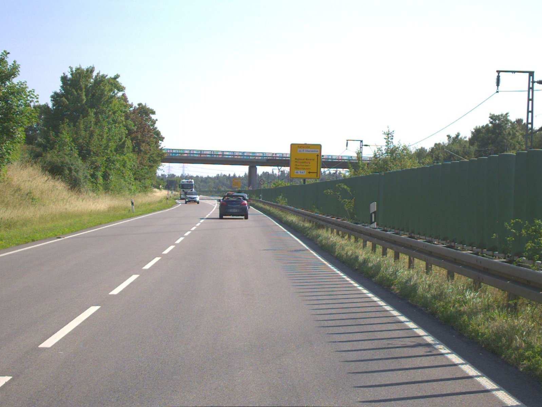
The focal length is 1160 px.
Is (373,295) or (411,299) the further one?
(373,295)

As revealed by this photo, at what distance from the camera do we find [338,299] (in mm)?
16924

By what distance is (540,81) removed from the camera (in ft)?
163

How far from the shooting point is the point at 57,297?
56.9 feet

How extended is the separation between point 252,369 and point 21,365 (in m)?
2.08

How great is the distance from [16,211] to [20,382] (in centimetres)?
3707

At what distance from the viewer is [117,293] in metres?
17.9

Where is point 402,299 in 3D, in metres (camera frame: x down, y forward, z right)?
(1.39, 16.88, 1.91)

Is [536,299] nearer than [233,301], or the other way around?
[536,299]

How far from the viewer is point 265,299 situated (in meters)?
16.9

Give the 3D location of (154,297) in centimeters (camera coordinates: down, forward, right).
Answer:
(138, 1724, -173)

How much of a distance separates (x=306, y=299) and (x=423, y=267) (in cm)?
529

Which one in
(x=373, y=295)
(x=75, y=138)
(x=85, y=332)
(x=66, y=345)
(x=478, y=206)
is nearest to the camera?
(x=66, y=345)

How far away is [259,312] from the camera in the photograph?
1496 centimetres

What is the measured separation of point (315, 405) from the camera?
847 centimetres

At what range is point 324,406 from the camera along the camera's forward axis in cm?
839

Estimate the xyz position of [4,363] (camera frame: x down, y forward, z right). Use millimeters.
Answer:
(1443, 10528, -2420)

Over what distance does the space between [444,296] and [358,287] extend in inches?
137

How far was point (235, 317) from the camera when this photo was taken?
47.3ft

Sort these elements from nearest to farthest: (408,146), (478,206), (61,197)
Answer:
(478,206), (408,146), (61,197)

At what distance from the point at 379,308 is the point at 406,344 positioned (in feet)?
12.6

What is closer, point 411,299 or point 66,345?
point 66,345

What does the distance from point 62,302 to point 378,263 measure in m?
9.53
